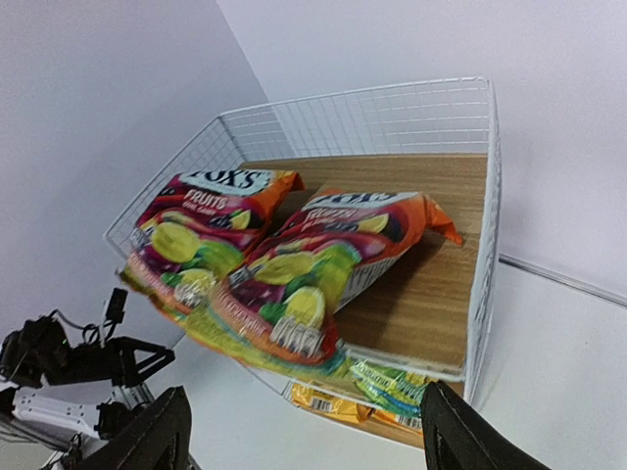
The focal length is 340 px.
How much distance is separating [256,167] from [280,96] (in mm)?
501

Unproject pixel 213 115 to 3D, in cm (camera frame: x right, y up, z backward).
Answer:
(-22.5, 29.1, -75.5)

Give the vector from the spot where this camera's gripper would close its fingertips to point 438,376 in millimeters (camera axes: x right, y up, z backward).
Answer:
(73, -25, -71)

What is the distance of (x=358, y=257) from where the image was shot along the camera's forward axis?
0.179m

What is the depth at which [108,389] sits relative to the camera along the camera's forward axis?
2.348 ft

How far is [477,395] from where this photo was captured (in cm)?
46.8

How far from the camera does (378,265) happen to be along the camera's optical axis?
18.7 centimetres

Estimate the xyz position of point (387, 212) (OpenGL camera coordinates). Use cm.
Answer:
(4.8, 1.3, -19.5)

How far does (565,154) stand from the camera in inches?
15.45

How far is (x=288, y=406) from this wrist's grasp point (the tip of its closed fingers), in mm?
570

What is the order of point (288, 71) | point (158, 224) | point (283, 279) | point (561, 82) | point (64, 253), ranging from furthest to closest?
point (288, 71)
point (64, 253)
point (561, 82)
point (158, 224)
point (283, 279)

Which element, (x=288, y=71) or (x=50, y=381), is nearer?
(x=50, y=381)

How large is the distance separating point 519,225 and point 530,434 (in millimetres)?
377

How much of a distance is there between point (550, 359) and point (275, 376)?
20.70 inches

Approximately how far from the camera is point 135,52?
1.879 feet

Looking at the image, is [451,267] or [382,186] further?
[382,186]

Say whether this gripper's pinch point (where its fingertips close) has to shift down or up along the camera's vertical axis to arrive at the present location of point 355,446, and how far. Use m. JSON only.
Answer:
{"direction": "down", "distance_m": 0.306}

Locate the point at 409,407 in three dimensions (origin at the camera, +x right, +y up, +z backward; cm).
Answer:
(9.4, -15.6, -26.8)

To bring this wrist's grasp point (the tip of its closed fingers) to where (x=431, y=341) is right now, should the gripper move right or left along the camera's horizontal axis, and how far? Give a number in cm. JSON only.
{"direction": "right", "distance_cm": 7.0}

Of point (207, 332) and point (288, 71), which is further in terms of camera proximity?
point (288, 71)

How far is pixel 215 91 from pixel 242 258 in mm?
634

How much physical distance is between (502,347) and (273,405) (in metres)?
0.442

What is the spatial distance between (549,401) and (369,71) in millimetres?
651

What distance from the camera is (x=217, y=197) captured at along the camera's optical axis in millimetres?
281

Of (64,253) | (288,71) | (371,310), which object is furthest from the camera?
(288,71)

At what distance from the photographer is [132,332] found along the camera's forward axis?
2.442ft

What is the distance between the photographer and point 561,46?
0.292 metres
